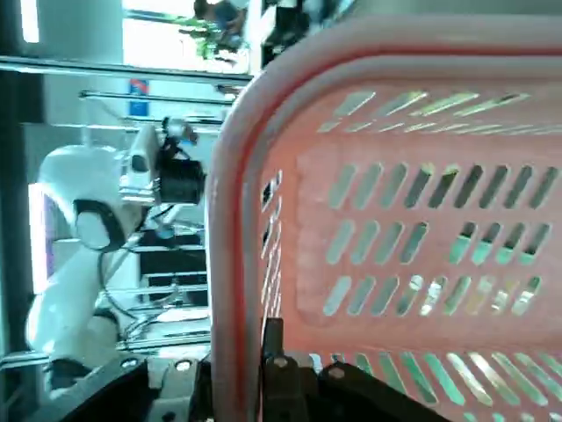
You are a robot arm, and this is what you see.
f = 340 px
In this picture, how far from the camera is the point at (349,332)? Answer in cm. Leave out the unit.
27.1
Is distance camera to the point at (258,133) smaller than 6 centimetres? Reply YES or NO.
NO
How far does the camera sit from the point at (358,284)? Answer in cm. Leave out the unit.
27.5
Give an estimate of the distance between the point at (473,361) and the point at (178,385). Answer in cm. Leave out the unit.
23.2
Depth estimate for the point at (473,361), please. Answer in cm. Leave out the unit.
24.5
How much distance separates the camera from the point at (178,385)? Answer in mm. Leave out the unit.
97
